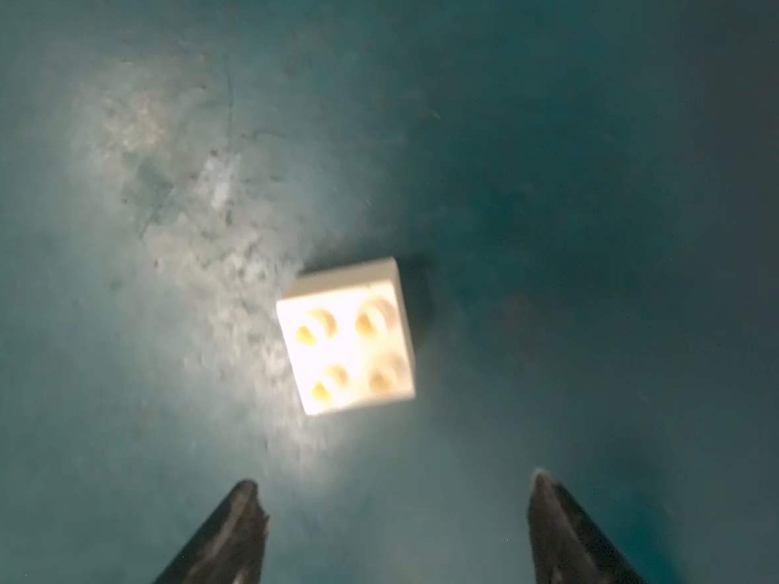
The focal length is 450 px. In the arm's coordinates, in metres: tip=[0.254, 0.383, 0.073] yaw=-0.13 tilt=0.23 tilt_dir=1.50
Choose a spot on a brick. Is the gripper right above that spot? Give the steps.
Brick: pixel (346, 337)
Spot straight below the gripper: (385, 378)
Offset right in the picture ≈ -0.011 m
Offset up in the picture ≈ 0.022 m
Picture right, in the arm's axes = (cos(yaw), sin(yaw)) = (cos(-0.13), sin(-0.13)) = (0.992, -0.130)
Picture up, in the arm's axes = (-sin(yaw), cos(yaw)) = (0.130, 0.992)
Move = offset right * picture right + offset up * picture up = -0.011 * (0.992, -0.130) + 0.022 * (0.130, 0.992) = (-0.008, 0.023) m
Goal = tip + move = (0.254, 0.383) + (-0.008, 0.023) = (0.246, 0.406) m
Length of the move = sqrt((-0.008)^2 + 0.023^2) = 0.024 m
Lined up (within 0.02 m)? 0.024 >= 0.02, so no
